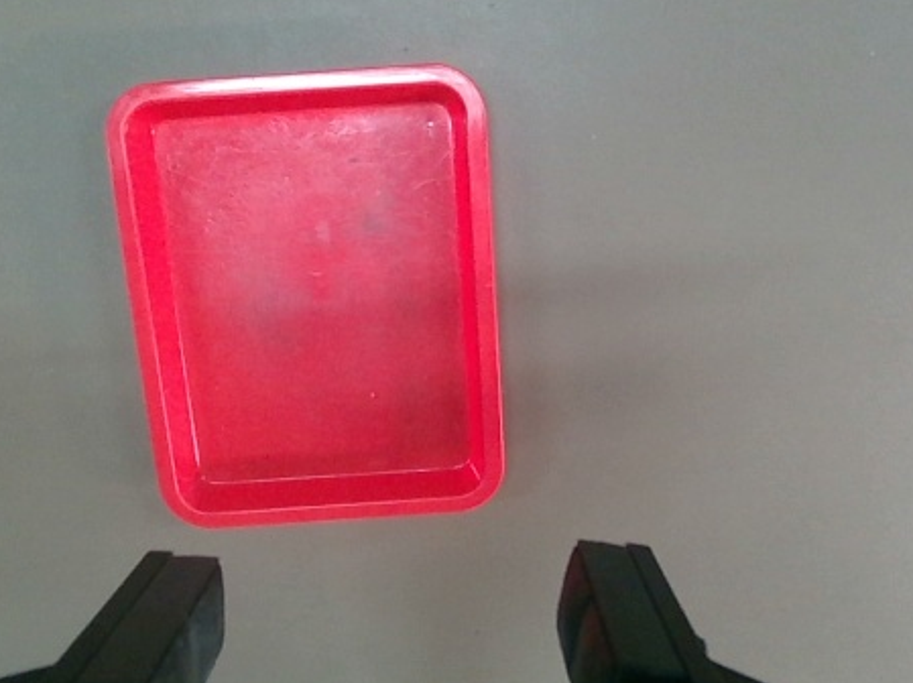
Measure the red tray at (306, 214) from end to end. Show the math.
Real size: about 32.9 cm
Opposite edges: (294, 76), (322, 516)
Size in the image = sqrt((322 - 294)^2 + (516 - 76)^2) = 441 px
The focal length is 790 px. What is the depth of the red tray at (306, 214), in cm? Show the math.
Distance from the camera = focal length * real size / size in the image = 790 * 32.9 / 441 = 58.9 cm
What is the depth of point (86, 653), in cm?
18.4
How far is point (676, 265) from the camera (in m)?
0.601
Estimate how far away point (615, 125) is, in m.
0.577
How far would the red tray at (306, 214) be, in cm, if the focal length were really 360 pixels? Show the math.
Distance from the camera = focal length * real size / size in the image = 360 * 32.9 / 441 = 26.9 cm
